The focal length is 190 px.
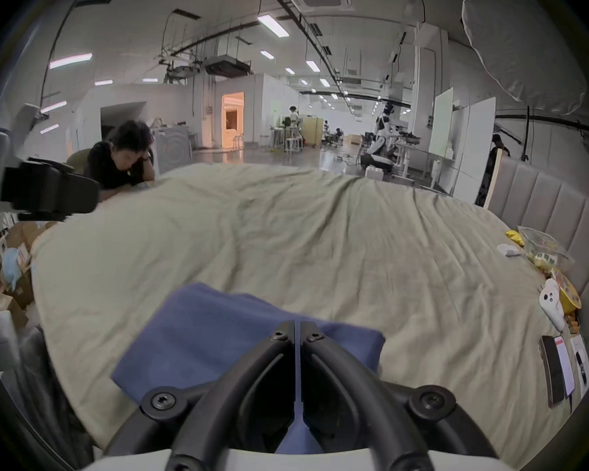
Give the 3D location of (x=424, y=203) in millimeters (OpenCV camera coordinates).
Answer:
(508, -128, 634)

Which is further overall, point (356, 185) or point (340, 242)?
point (356, 185)

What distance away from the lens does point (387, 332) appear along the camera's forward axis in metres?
0.193

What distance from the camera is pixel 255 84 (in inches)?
213.16

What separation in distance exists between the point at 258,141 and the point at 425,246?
7.109m

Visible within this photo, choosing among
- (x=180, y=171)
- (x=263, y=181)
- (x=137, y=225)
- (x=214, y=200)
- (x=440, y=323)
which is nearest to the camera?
(x=440, y=323)

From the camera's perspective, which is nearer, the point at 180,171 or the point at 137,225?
the point at 137,225

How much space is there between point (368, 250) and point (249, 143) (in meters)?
7.305

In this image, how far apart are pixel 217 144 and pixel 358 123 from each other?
537.7 centimetres

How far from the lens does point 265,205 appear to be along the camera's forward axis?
49.6 centimetres

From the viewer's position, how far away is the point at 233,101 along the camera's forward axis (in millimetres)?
6015

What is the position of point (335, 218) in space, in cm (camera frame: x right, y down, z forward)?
(9.9, -4.1, 45.2)

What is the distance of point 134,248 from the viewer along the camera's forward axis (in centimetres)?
30.2

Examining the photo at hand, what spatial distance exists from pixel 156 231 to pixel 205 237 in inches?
5.47

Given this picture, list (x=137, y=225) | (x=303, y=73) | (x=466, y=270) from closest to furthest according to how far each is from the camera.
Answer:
(x=466, y=270)
(x=137, y=225)
(x=303, y=73)

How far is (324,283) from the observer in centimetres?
26.5

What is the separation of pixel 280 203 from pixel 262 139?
6.754m

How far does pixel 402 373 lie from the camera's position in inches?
5.70

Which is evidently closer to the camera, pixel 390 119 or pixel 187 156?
pixel 187 156

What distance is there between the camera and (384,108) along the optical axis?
3097 mm

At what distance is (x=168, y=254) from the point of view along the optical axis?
0.294 meters

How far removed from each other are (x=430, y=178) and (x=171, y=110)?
8571 millimetres

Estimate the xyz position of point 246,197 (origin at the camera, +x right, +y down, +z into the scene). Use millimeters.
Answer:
(-144, -114, 550)
